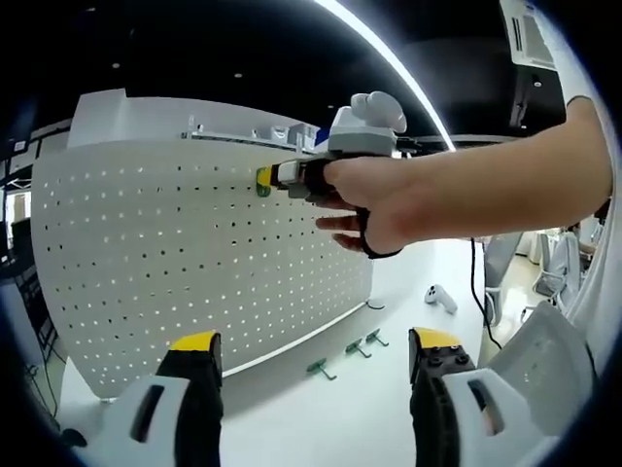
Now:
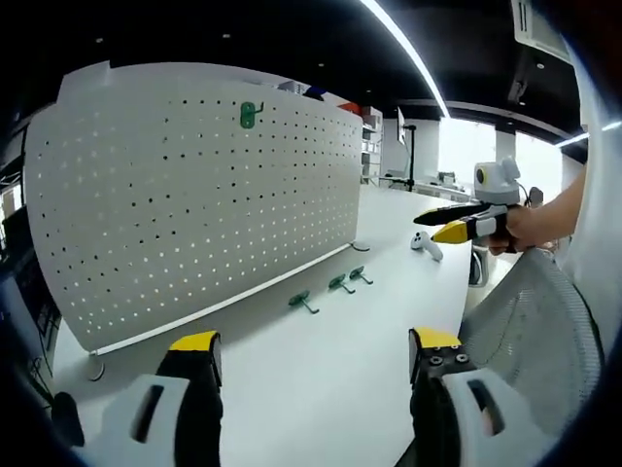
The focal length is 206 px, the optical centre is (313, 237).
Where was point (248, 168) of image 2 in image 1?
[265, 240]
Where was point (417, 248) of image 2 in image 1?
[431, 302]
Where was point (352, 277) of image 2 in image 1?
[368, 340]
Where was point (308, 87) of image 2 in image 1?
[318, 129]
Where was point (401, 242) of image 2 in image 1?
[416, 297]
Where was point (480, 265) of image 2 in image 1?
[493, 305]
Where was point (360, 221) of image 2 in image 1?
[373, 274]
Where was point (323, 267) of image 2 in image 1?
[339, 330]
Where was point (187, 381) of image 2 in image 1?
on the gripper
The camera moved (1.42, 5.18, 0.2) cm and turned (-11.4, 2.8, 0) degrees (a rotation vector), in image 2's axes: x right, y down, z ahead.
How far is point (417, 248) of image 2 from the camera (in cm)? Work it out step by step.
In image 1: (431, 302)
Lens distortion: too large to triangulate
Depth ≈ 58.4 cm
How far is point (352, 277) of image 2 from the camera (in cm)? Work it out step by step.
In image 1: (368, 340)
Lens distortion: too large to triangulate
Depth ≈ 43.3 cm
